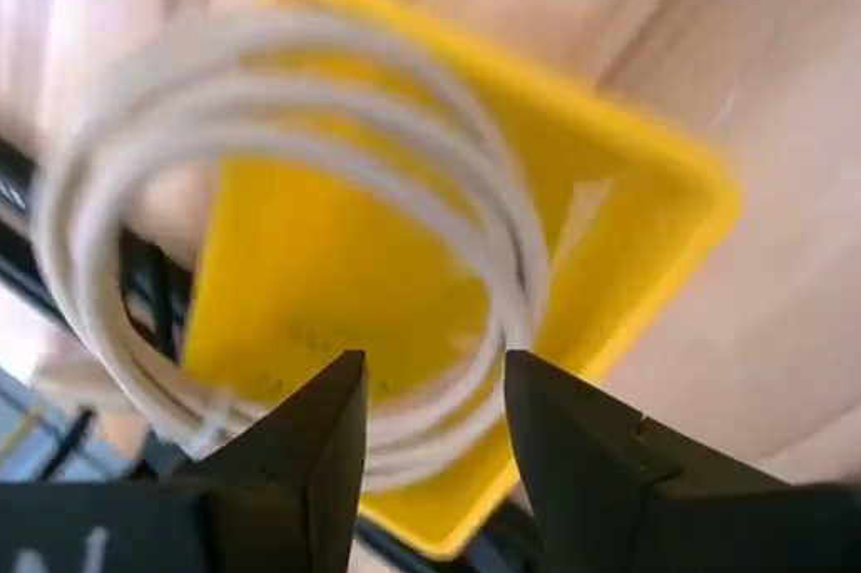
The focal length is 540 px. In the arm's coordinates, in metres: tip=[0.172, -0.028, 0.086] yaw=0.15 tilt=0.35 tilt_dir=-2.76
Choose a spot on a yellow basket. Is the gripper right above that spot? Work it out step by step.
Yellow basket: at (355, 296)
Where the gripper would land: (517, 222)
Gap right in the image ≈ -0.066 m
Gap up in the image ≈ -0.039 m
Image right, in the arm's axes = (cos(yaw), sin(yaw)) = (cos(0.15), sin(0.15)) = (0.989, 0.149)
Image up, in the arm's axes = (-sin(yaw), cos(yaw)) = (-0.149, 0.989)
Move = gap right · image right + gap up · image up = -0.066 · (0.989, 0.149) + (-0.039) · (-0.149, 0.989) = (-0.059, -0.048) m
Goal = tip + move = (0.172, -0.028) + (-0.059, -0.048) = (0.113, -0.076) m
Length of the move = √((-0.059)² + (-0.048)²) = 0.076 m
Lined up (within 0.02 m)? 0.076 ≥ 0.02, so no
